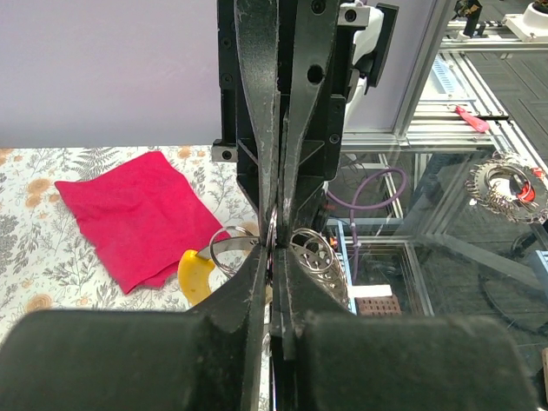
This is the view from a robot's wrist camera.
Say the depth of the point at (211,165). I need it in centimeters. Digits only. 72.7
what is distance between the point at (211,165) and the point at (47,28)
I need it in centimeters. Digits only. 38.4
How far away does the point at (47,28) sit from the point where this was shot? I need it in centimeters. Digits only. 62.0
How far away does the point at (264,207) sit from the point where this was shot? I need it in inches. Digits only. 5.5
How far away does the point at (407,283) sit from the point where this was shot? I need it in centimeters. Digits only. 54.9
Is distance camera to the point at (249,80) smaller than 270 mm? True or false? True
